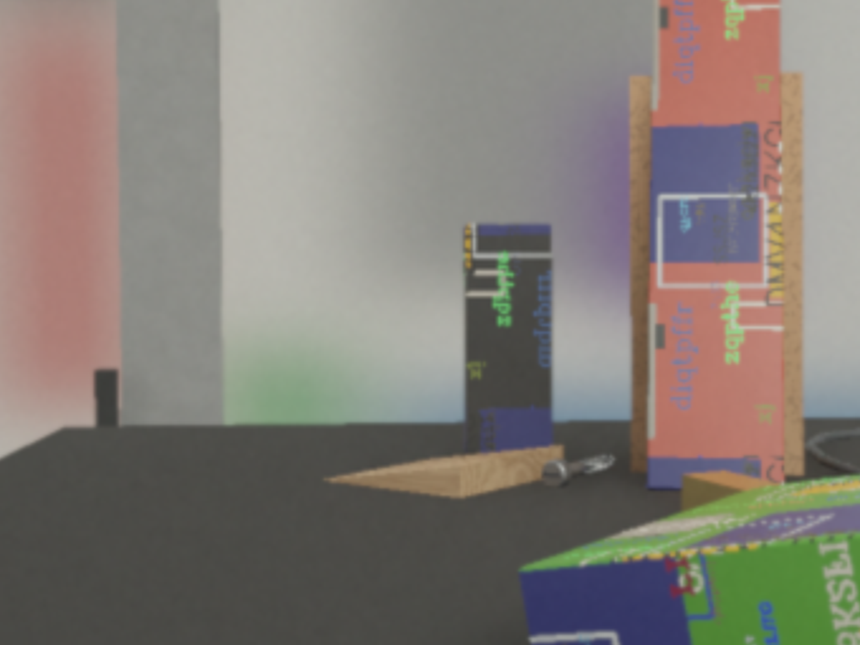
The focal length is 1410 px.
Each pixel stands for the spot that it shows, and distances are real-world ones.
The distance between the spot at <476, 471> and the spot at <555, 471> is 27 mm.
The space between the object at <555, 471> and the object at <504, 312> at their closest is 37 mm.
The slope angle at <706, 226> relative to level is 75 degrees.
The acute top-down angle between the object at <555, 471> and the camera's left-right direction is 52 degrees.
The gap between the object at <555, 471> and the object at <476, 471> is 10 mm.
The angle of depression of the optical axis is 3 degrees.
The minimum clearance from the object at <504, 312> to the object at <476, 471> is 4 mm.
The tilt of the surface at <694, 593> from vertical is 0 degrees.
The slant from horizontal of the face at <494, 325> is 90 degrees.
